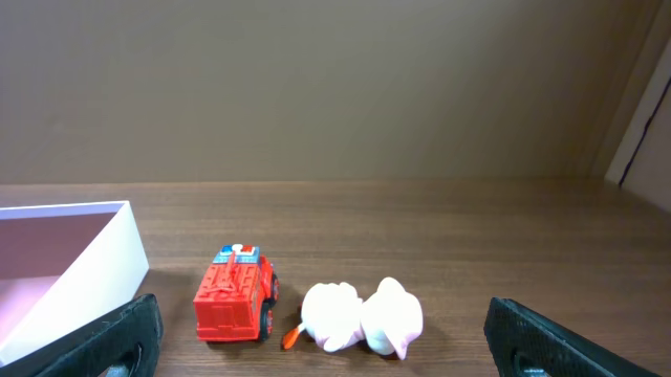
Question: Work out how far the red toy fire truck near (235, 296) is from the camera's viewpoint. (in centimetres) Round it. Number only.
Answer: 27

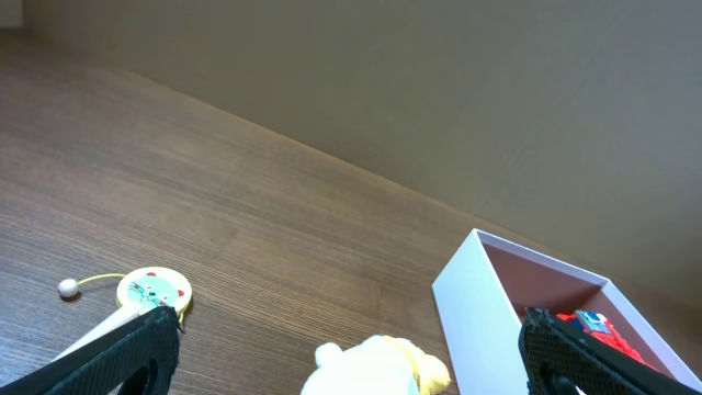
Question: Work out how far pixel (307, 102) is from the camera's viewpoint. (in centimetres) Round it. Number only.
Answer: 59

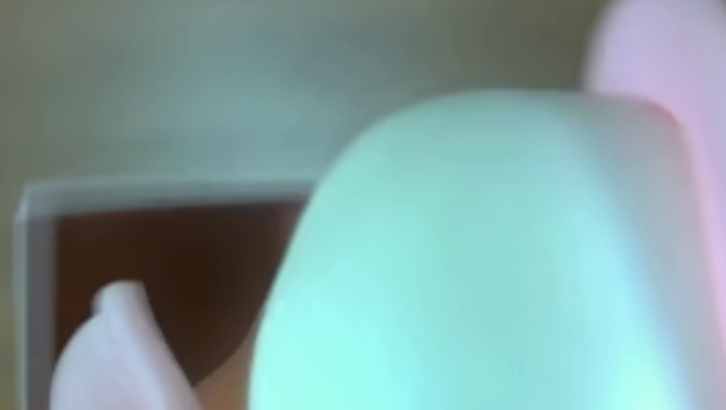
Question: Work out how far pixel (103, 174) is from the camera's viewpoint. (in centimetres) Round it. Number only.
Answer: 39

